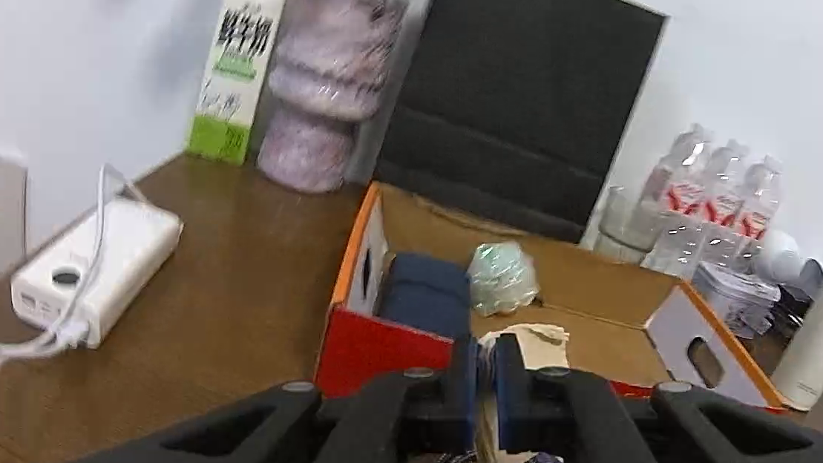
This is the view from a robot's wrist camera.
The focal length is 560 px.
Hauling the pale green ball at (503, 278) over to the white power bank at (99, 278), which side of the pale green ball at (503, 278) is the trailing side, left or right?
Right.
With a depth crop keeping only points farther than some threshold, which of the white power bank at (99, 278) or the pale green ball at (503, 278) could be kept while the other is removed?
The pale green ball.
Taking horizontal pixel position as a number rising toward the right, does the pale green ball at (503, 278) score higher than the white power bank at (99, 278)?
Yes.
